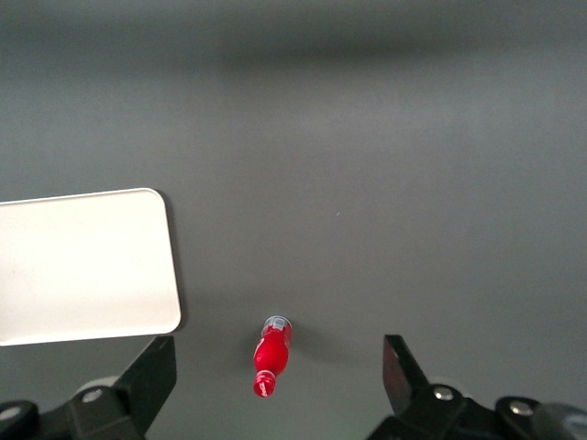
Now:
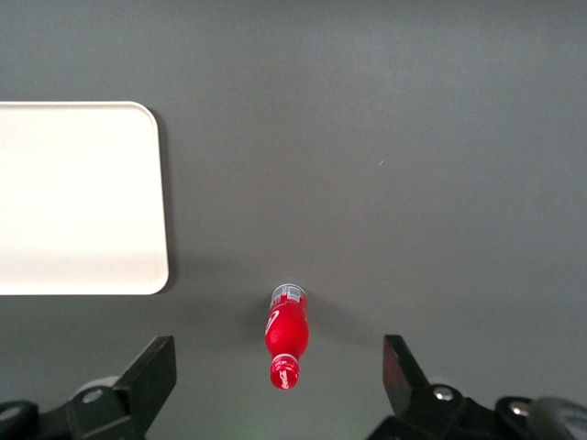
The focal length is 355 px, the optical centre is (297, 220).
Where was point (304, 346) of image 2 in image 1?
[284, 365]
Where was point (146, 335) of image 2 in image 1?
hidden
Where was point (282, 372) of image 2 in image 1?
[261, 384]
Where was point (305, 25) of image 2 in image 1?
[267, 117]
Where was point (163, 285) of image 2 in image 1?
[177, 325]
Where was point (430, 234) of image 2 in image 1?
[386, 266]
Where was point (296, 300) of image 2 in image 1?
[280, 328]
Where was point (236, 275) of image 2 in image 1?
[233, 312]
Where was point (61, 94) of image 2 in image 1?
[94, 187]
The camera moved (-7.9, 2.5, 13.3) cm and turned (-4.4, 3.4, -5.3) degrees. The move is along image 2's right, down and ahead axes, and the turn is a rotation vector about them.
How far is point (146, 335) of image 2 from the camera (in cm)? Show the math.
Match in image 1: hidden, so can't triangulate
Estimated depth: about 53.3 cm
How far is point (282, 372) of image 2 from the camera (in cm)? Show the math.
Match in image 1: (261, 384)
Lens distortion: small
Without the rotation = (261, 384) rotated by (4.4, -3.4, 5.3) degrees = (228, 348)
Parallax in x = 228 - 282 = -54 px
Pixels from centre = 228 - 297 = -69 px
Depth = (focal length * move right - pixels from centre * move ahead) / parallax = (355 * (-7.9) - (-69) * 13.3) / (-54) = (-2804.5 - (-917.7)) / (-54) = -1886.8 / (-54) = 34.9 cm
